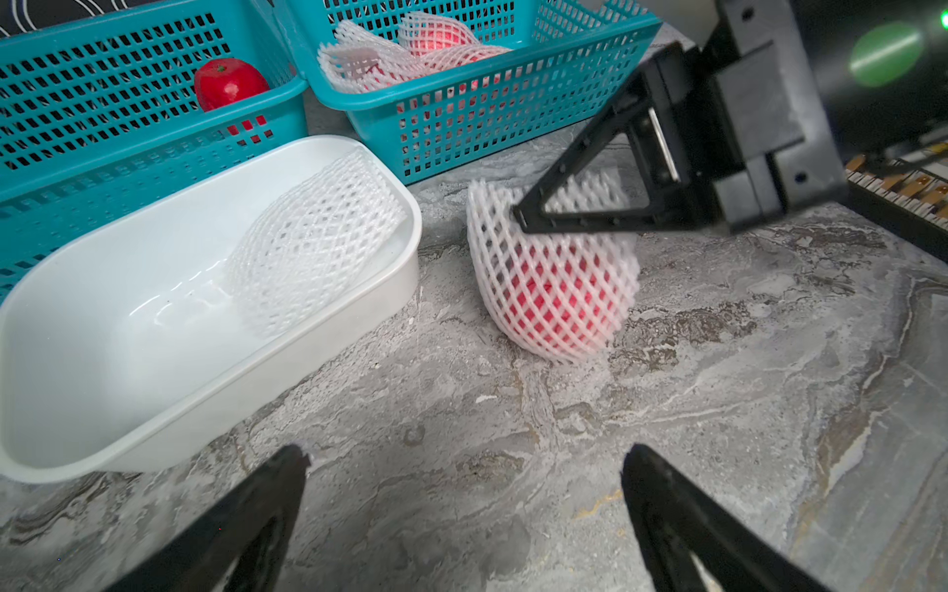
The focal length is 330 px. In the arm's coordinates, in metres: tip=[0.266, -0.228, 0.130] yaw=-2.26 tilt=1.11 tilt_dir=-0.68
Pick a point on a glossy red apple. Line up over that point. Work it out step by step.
Glossy red apple: pixel (228, 81)
Going straight down, the gripper lands at: (471, 506)
Offset right in the picture ≈ -0.243 m
Offset up in the picture ≈ 0.335 m
Picture right, in the arm's axes = (cos(yaw), sin(yaw)) = (cos(-2.26), sin(-2.26)) = (-0.636, -0.772)
Picture up, in the arm's axes = (-sin(yaw), cos(yaw)) = (0.772, -0.636)
Move = offset right * picture right + offset up * picture up = -0.243 * (-0.636, -0.772) + 0.335 * (0.772, -0.636) = (0.413, -0.025) m
Target = tip + move = (0.266, -0.228) + (0.413, -0.025) = (0.679, -0.253) m
Length of the move = sqrt(0.413^2 + (-0.025)^2) = 0.414 m
Already lined up (within 0.02 m)? 0.414 >= 0.02, so no
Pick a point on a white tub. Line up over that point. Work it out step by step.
White tub: pixel (136, 368)
Going straight down, the gripper lands at: (471, 506)
Offset right in the picture ≈ -0.243 m
Offset up in the picture ≈ 0.078 m
Picture right, in the arm's axes = (cos(yaw), sin(yaw)) = (cos(-2.26), sin(-2.26)) = (-0.636, -0.772)
Picture up, in the arm's axes = (-sin(yaw), cos(yaw)) = (0.772, -0.636)
Move = offset right * picture right + offset up * picture up = -0.243 * (-0.636, -0.772) + 0.078 * (0.772, -0.636) = (0.215, 0.138) m
Target = tip + move = (0.266, -0.228) + (0.215, 0.138) = (0.481, -0.090) m
Length of the move = sqrt(0.215^2 + 0.138^2) = 0.255 m
Already lined up (within 0.02 m)? 0.255 >= 0.02, so no
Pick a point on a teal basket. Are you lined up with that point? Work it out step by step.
Teal basket: pixel (80, 161)
Going straight down, the gripper lands at: (471, 506)
Offset right in the picture ≈ -0.241 m
Offset up in the picture ≈ 0.160 m
Picture right, in the arm's axes = (cos(yaw), sin(yaw)) = (cos(-2.26), sin(-2.26)) = (-0.636, -0.772)
Picture up, in the arm's axes = (-sin(yaw), cos(yaw)) = (0.772, -0.636)
Move = offset right * picture right + offset up * picture up = -0.241 * (-0.636, -0.772) + 0.160 * (0.772, -0.636) = (0.277, 0.084) m
Target = tip + move = (0.266, -0.228) + (0.277, 0.084) = (0.543, -0.144) m
Length of the move = sqrt(0.277^2 + 0.084^2) = 0.289 m
Lined up (within 0.02 m)? 0.289 >= 0.02, so no
